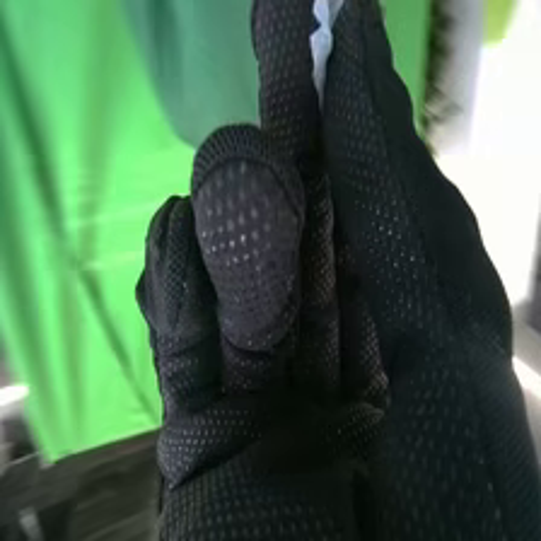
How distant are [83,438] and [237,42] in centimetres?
106.7

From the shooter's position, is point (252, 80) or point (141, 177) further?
point (141, 177)

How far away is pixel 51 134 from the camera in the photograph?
2.668 ft

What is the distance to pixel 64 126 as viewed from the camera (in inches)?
32.28

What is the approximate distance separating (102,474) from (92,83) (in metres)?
1.943

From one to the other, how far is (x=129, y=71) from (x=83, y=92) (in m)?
0.137

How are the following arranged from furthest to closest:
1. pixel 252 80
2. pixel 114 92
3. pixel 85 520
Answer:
pixel 85 520 → pixel 114 92 → pixel 252 80

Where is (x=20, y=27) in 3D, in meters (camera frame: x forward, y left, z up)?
(0.733, 0.682, 0.365)

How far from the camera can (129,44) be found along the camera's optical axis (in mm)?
816

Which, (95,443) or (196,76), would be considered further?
(95,443)

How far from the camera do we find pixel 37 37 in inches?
29.45

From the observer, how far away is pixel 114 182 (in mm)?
905

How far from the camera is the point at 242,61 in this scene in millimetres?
588

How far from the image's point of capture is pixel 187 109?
2.162 feet

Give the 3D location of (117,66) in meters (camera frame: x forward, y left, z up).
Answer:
(0.822, 0.475, 0.345)

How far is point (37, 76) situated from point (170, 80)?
44.2 cm

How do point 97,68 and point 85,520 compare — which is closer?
point 97,68

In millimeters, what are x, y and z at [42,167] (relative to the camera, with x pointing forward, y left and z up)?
(823, 704, 172)

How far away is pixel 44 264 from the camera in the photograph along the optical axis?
88.2 centimetres

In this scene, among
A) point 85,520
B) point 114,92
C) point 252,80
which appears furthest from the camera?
point 85,520

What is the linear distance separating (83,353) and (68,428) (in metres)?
0.202

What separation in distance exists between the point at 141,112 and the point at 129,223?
0.223 meters

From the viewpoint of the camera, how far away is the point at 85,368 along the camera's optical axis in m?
1.012
